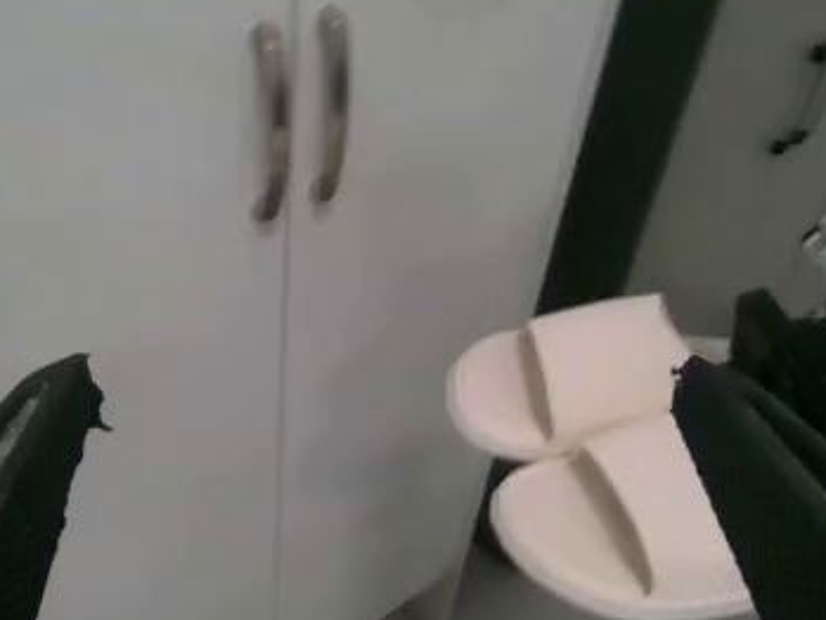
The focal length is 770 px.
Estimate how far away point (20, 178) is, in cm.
22.2
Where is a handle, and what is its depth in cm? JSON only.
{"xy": [268, 46], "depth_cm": 25.8}
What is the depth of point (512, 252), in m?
0.440
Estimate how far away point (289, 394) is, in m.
0.364
